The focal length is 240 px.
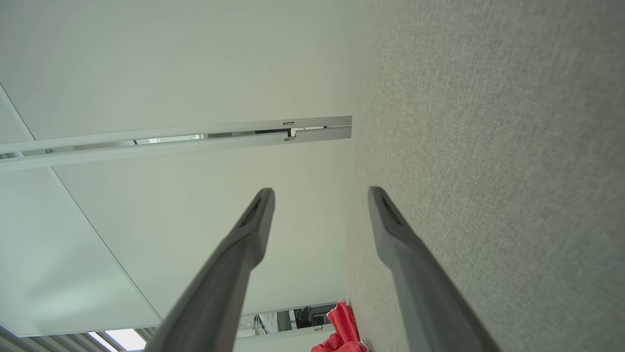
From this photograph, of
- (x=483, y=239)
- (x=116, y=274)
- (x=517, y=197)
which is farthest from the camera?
(x=116, y=274)

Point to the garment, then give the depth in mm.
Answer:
(342, 327), 556 mm

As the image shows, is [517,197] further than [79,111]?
No

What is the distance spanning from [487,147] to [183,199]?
36.43 inches

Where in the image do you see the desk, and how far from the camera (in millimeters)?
(488, 146), 141 millimeters

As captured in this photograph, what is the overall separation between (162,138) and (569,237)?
87.6 centimetres

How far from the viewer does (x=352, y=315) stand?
57.6 centimetres

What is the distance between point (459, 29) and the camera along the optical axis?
15.2 cm

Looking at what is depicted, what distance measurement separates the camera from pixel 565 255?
0.358 feet

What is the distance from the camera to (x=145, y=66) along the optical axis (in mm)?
632

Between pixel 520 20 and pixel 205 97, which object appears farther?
pixel 205 97

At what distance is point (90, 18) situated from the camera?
1.839 ft

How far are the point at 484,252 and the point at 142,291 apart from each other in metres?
1.39

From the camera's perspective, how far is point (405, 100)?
227 mm

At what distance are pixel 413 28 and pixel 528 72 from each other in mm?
120

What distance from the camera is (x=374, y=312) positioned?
1.261ft

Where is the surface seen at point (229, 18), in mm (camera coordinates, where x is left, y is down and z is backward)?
(211, -398, -596)

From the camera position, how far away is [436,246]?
202 mm

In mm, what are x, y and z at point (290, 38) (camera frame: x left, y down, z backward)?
(58, -365, -635)
